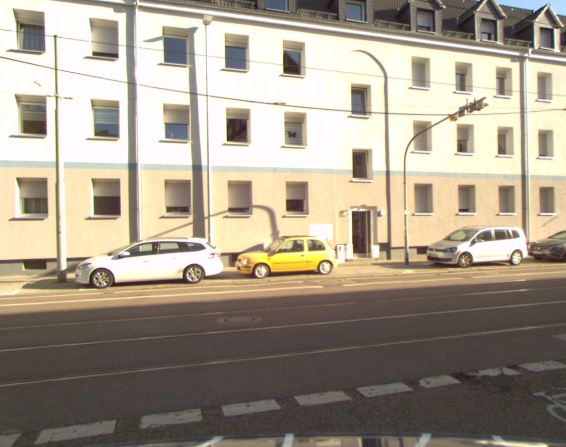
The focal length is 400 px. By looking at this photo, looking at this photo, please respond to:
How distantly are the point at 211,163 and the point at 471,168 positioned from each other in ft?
42.5

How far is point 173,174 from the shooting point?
16.3m

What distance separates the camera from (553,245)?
57.3ft

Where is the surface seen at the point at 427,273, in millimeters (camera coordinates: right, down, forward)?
(5278, 1854, 14583)

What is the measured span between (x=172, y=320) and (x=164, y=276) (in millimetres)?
5094

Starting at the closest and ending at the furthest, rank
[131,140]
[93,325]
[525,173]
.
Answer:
[93,325], [131,140], [525,173]

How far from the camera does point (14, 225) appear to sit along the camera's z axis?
585 inches

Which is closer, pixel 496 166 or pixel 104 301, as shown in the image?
pixel 104 301

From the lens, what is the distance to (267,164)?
57.1ft

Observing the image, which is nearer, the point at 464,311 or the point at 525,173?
the point at 464,311

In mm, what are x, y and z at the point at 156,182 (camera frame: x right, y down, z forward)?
(-5011, -1602, 16165)

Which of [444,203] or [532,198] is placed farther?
[532,198]

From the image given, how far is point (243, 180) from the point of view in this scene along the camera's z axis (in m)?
17.1

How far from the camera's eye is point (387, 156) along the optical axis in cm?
1908

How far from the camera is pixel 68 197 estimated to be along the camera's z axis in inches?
621

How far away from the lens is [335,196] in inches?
720

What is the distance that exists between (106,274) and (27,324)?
14.8ft

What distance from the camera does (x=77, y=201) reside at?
15.4 metres

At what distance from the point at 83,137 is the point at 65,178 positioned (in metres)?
1.70

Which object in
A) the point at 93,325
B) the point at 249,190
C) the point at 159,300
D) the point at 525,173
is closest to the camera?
the point at 93,325

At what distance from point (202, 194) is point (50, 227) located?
5.69m

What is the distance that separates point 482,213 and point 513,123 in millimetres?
5168

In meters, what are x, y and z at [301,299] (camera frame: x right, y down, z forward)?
(0.46, 1.89, 9.86)
